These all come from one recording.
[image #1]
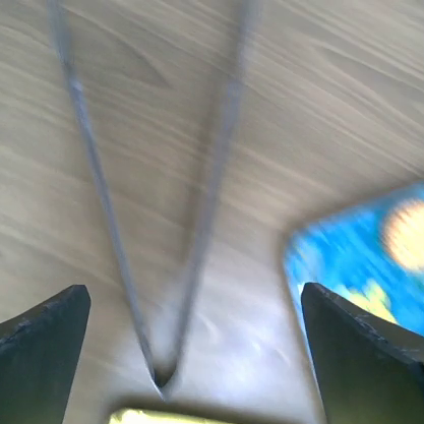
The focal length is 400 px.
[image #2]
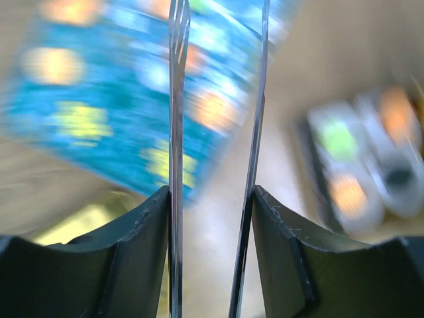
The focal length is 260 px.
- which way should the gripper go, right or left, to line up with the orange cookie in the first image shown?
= right
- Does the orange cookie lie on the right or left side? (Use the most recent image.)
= left
